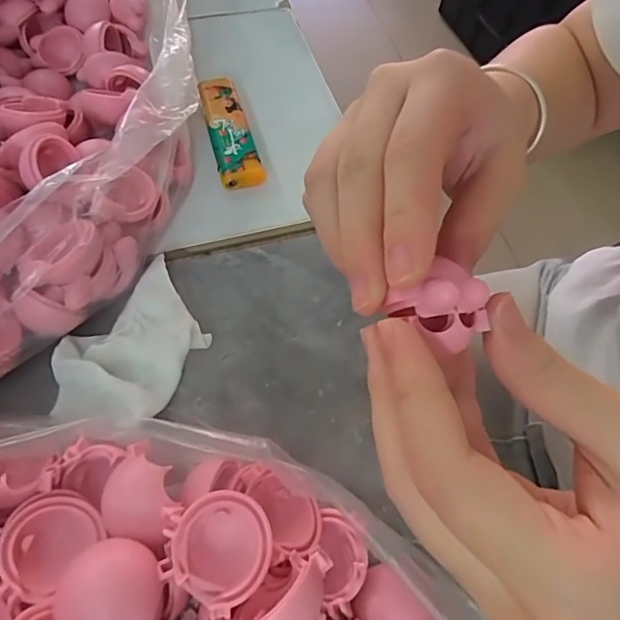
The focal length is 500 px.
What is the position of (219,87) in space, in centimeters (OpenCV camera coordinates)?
(-5.4, -13.3, 28.4)

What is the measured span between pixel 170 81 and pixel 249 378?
162 mm

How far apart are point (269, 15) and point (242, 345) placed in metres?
0.254

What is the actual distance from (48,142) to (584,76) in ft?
1.091

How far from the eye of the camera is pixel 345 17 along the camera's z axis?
5.953 feet

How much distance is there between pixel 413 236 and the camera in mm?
144

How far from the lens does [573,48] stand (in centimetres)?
32.5

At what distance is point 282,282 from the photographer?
244 millimetres

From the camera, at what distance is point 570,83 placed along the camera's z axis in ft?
1.085

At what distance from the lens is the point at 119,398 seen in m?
0.203

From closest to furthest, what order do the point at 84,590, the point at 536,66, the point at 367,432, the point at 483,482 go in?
the point at 483,482 → the point at 84,590 → the point at 367,432 → the point at 536,66

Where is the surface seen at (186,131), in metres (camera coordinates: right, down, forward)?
(-0.064, -0.092, 0.248)

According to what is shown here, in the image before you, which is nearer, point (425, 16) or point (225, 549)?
point (225, 549)

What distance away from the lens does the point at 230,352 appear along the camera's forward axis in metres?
0.225

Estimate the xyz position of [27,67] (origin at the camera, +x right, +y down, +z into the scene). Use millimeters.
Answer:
(-169, -145, 280)

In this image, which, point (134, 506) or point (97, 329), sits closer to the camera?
point (134, 506)

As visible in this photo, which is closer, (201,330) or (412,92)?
(412,92)

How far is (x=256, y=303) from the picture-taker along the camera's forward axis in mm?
237

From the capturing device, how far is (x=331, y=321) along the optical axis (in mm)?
239

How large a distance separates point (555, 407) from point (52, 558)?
0.517ft

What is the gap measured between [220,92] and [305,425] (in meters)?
0.194

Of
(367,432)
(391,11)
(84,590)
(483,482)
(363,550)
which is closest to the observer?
(483,482)

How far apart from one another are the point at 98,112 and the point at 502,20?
1.537m
